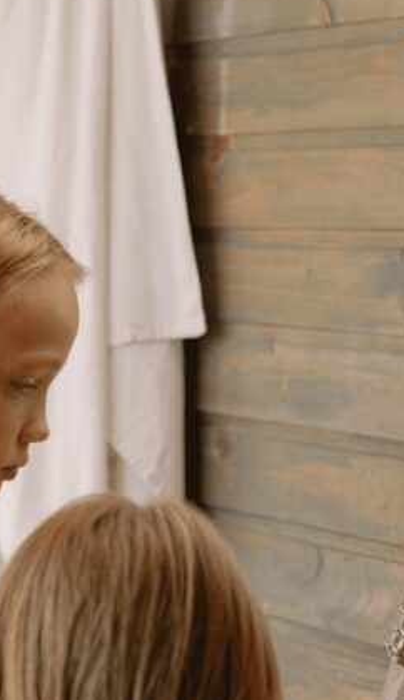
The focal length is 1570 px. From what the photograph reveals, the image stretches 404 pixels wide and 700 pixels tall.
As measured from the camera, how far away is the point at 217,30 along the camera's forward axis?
184 centimetres

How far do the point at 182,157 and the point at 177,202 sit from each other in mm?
121

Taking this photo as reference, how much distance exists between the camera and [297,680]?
1754mm

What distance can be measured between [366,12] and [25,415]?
2.13 feet

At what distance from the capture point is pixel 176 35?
190 centimetres

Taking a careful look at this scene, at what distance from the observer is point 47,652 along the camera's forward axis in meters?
0.83

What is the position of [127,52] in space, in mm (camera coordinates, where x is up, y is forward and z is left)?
(342, 1831, 86)

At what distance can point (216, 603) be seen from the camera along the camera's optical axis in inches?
33.3

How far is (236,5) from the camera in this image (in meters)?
1.81

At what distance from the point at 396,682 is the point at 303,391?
0.50m

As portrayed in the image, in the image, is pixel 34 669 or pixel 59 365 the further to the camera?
pixel 59 365

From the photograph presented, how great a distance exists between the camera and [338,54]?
5.49 feet

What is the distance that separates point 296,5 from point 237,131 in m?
0.16

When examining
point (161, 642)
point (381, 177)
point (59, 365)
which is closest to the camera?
point (161, 642)

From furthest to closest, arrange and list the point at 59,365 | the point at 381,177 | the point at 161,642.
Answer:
the point at 381,177, the point at 59,365, the point at 161,642

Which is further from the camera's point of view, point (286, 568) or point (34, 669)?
point (286, 568)

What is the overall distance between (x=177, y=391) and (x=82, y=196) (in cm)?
25

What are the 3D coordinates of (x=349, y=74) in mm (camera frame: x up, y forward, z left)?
(286, 1660, -154)

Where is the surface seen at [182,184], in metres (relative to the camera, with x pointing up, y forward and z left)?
(0.19, 1.81, 0.02)

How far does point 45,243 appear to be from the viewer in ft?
4.12

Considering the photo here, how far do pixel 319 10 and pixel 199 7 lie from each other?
0.22 metres

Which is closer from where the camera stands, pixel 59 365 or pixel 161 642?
pixel 161 642

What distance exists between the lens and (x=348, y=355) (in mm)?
1672
